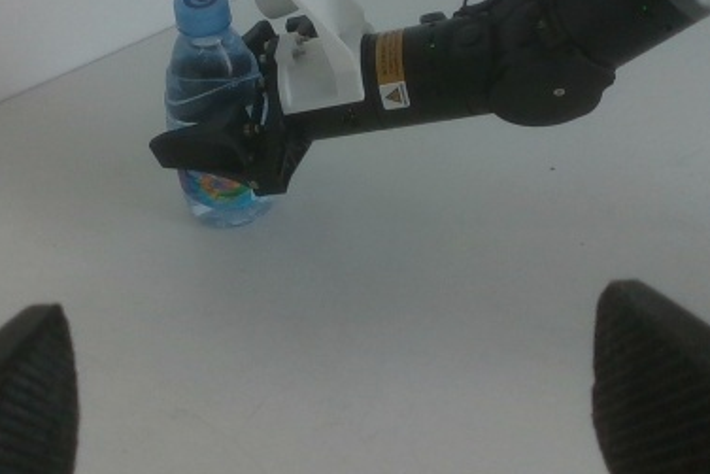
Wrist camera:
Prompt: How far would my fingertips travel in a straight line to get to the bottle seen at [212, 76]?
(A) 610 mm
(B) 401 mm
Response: (B) 401 mm

